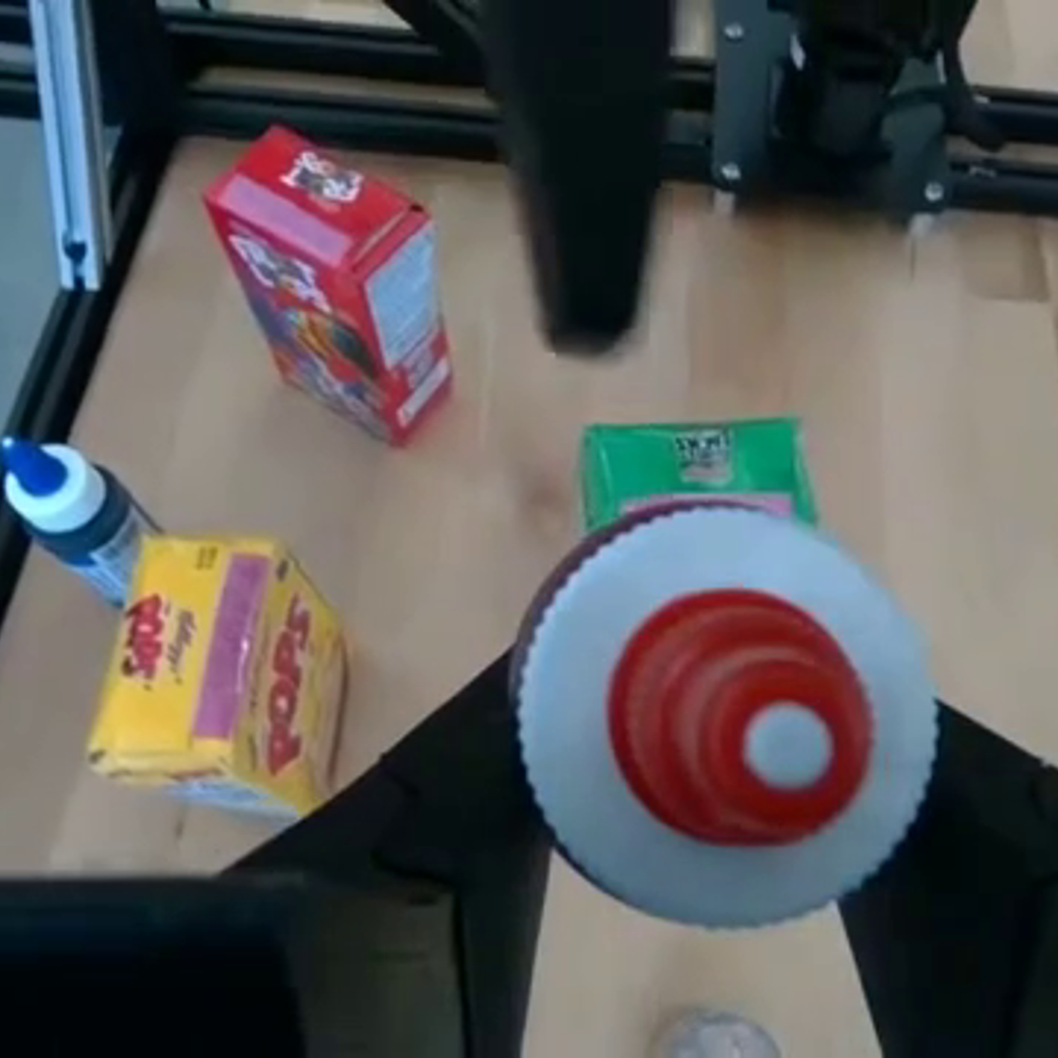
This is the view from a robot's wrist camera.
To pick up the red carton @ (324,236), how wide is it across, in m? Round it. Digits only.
0.13
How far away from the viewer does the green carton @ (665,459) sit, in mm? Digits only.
303
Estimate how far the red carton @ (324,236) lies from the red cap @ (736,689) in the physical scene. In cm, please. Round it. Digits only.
32
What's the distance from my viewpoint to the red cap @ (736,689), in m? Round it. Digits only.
0.05
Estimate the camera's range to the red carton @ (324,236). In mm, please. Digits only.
336
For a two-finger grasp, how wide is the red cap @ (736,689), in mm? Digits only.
15
